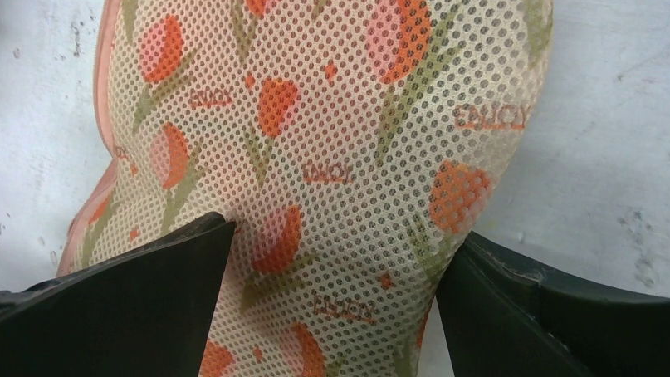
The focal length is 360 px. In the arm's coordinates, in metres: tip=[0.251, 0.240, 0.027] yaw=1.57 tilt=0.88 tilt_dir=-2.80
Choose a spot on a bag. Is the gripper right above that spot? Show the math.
Bag: at (314, 102)
Going straight down, the gripper lands at: (325, 221)
Offset right in the image ≈ 0.004 m
Offset up in the image ≈ 0.046 m
Image right, in the arm's axes = (cos(yaw), sin(yaw)) = (cos(1.57), sin(1.57)) = (0.001, 1.000)
Image up, in the arm's axes = (-sin(yaw), cos(yaw)) = (-1.000, 0.001)
Move = offset right * image right + offset up * image up = 0.004 * (0.001, 1.000) + 0.046 * (-1.000, 0.001) = (-0.046, 0.004) m
Target = tip + move = (0.251, 0.240) + (-0.046, 0.004) = (0.205, 0.244) m
Length of the move = sqrt((-0.046)^2 + 0.004^2) = 0.046 m
Lined up (within 0.02 m)? 0.046 >= 0.02, so no
